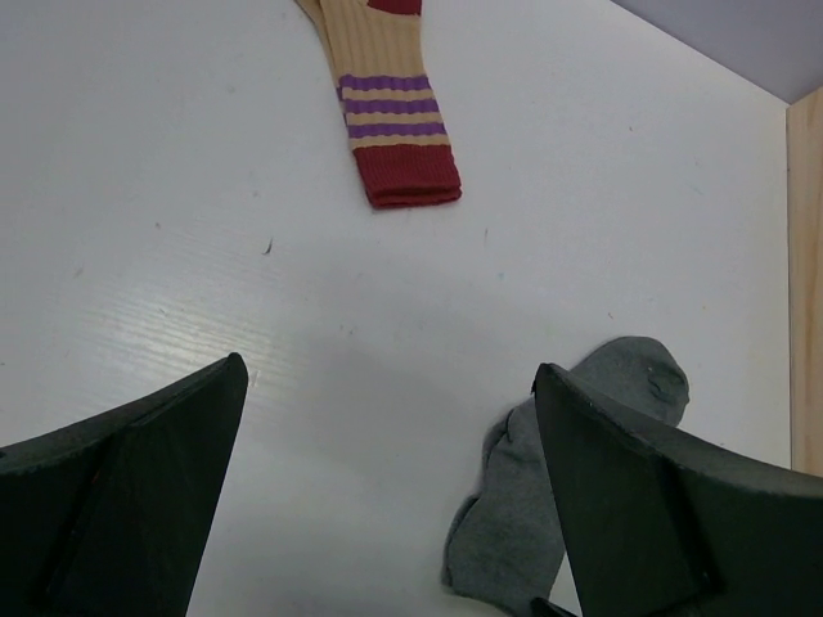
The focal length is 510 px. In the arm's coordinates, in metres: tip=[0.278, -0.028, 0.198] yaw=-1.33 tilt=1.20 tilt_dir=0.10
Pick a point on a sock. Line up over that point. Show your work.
Sock: at (504, 543)
Where the gripper would land: (299, 419)
Gap right in the image ≈ 0.142 m
Gap up in the image ≈ -0.077 m
Image right, in the arm's axes = (cos(yaw), sin(yaw)) = (cos(-1.33), sin(-1.33)) = (0.238, -0.971)
Image up, in the arm's axes = (-sin(yaw), cos(yaw)) = (0.971, 0.238)
Move = gap right * image right + gap up * image up = 0.142 * (0.238, -0.971) + (-0.077) * (0.971, 0.238) = (-0.041, -0.156) m
New position = tip + move = (0.278, -0.028) + (-0.041, -0.156) = (0.237, -0.184) m
Length of the move = sqrt((-0.041)^2 + (-0.156)^2) = 0.161 m
Lined up to begin with (within 0.02 m)? 0.161 >= 0.02, so no
